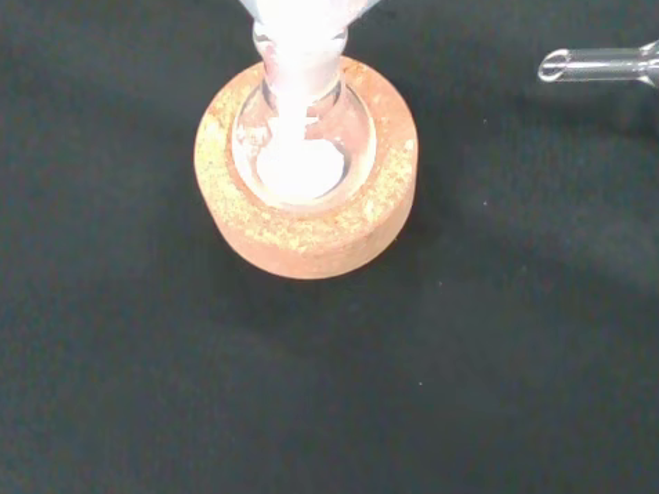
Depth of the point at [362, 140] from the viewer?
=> About 29cm.
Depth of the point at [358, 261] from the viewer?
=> About 31cm.
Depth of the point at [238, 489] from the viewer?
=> About 28cm.
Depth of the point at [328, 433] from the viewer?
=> About 29cm.
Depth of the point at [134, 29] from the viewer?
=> About 35cm.
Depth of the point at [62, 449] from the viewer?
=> About 29cm.
